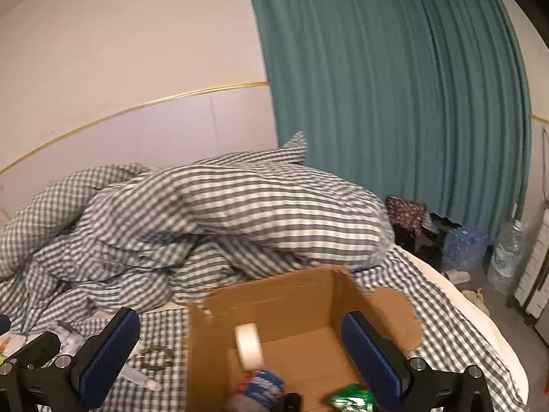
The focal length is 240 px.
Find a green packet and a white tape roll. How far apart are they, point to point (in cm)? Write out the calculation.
Green packet: pixel (354, 403), depth ≈ 24.2 cm
White tape roll: pixel (248, 345), depth ≈ 34.8 cm
Offset in the image plane ≈ 14.8 cm
Depth offset = 34.8 - 24.2 = 10.6 cm
Total distance = sqrt(offset in the image plane^2 + depth offset^2) = sqrt(14.8^2 + 10.6^2) = 18.2 cm
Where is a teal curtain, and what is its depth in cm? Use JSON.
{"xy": [399, 114], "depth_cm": 137.9}
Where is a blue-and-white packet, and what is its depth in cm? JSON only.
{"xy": [261, 387], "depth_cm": 29.6}
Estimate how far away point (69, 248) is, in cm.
55.6
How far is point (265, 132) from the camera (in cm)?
128.5
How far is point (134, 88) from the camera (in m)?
1.05
